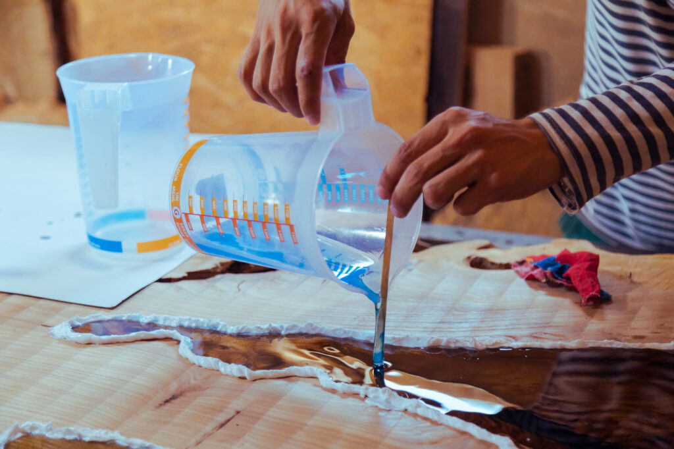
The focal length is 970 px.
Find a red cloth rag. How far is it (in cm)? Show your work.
Location: (573, 274)
Opposite edges: (513, 263), (598, 279)
Size in the image = sqrt((598 - 513)^2 + (279 - 263)^2) = 86 px
Real size: about 9.5 cm
Distance from the camera = focal length * real size / size in the image = 970 * 9.5 / 86 = 107.2 cm
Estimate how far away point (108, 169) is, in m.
1.09
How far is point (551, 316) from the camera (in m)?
1.00
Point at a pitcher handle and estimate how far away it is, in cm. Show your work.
Location: (102, 138)
Opposite edges: (102, 84), (103, 208)
Size in the image = sqrt((103 - 102)^2 + (208 - 84)^2) = 124 px
Real size: about 13.8 cm
Distance from the camera = focal length * real size / size in the image = 970 * 13.8 / 124 = 108.0 cm
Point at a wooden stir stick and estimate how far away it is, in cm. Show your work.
Location: (383, 303)
Opposite edges: (377, 386), (389, 202)
Size in the image = sqrt((389 - 377)^2 + (386 - 202)^2) = 184 px
Real size: about 17.1 cm
Distance from the camera = focal length * real size / size in the image = 970 * 17.1 / 184 = 90.1 cm
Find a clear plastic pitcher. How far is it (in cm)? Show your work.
Location: (300, 193)
Opposite edges: (170, 203), (419, 199)
Size in the image = sqrt((419 - 170)^2 + (203 - 199)^2) = 249 px
Real size: about 24.0 cm
Distance from the camera = focal length * real size / size in the image = 970 * 24.0 / 249 = 93.5 cm
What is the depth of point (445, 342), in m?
0.95
